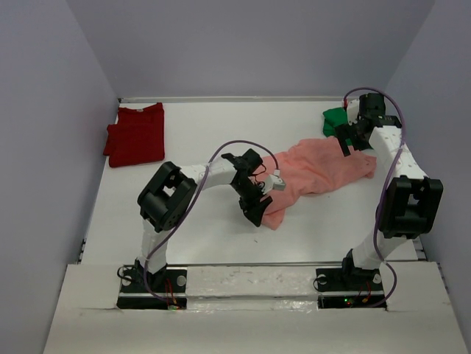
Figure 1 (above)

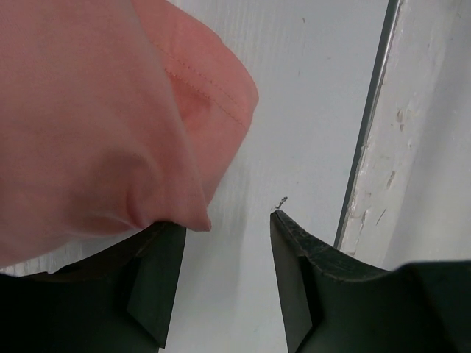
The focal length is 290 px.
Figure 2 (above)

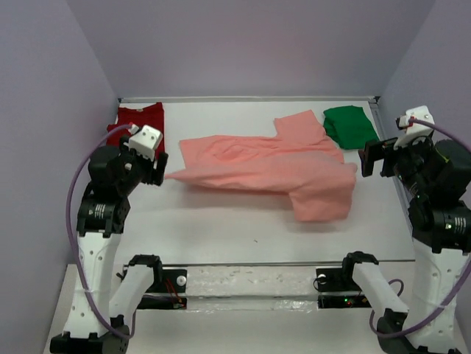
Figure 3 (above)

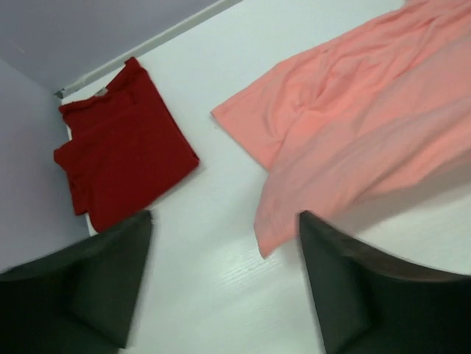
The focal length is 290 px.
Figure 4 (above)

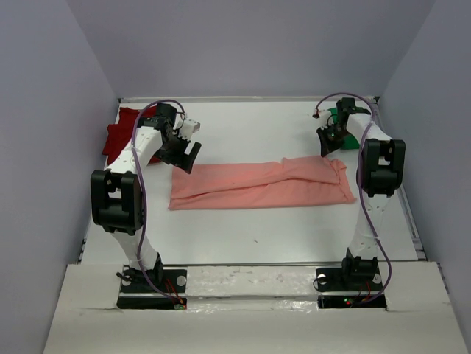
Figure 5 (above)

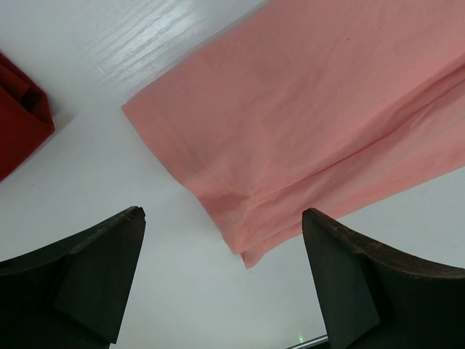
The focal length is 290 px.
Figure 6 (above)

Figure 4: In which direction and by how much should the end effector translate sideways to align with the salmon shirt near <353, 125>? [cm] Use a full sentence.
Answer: The off-center distance of the salmon shirt near <353, 125> from the gripper centerline is 18.6cm to the right.
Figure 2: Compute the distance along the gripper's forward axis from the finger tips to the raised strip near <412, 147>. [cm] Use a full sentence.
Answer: The approach depth from the fingertips to the raised strip near <412, 147> is about 11.1cm.
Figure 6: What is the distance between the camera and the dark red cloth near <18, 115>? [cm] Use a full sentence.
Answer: The dark red cloth near <18, 115> appears at a camera distance of 17.8cm.
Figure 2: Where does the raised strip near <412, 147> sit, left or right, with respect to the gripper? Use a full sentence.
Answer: With the gripper as reference, the raised strip near <412, 147> sits to the right.
